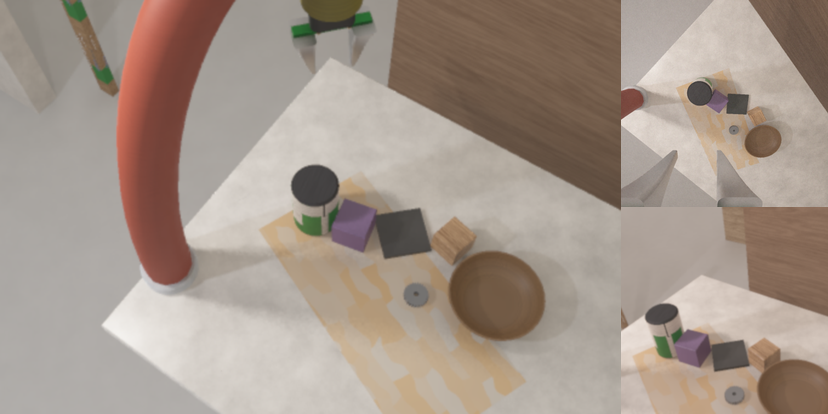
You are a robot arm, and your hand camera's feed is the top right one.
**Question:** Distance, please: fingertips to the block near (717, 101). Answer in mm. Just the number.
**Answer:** 333

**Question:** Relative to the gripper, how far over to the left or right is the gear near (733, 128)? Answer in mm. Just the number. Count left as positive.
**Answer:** -88

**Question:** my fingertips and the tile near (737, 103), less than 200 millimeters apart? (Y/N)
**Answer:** N

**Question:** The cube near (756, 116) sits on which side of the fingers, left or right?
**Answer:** right

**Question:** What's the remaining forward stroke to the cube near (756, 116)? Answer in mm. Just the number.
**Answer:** 340

